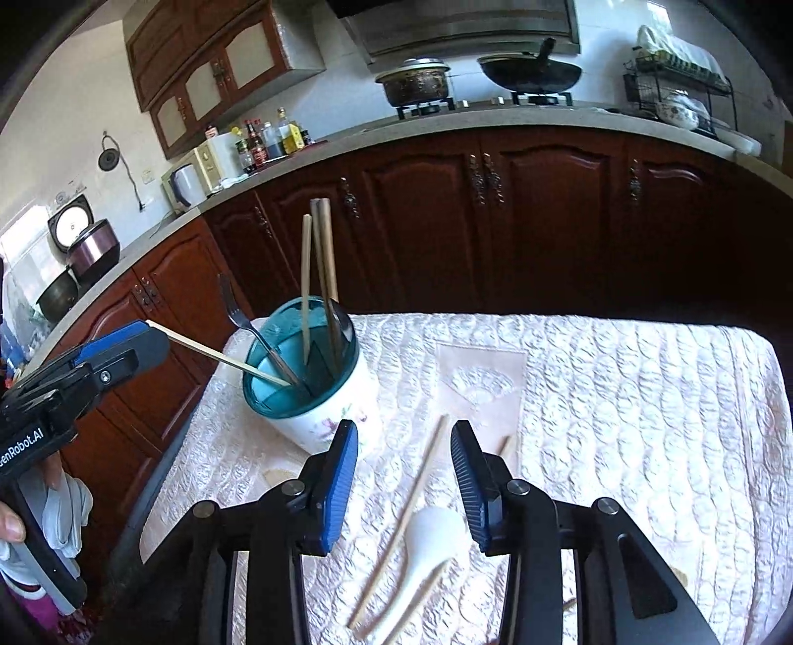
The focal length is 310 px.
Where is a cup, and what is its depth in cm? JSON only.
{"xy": [342, 388], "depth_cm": 24.4}
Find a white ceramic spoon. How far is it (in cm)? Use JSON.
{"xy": [436, 534], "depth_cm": 23.3}
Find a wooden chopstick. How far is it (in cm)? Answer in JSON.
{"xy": [441, 426], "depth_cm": 31.4}
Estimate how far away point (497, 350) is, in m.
0.323
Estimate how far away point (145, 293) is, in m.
0.898
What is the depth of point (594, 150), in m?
0.534
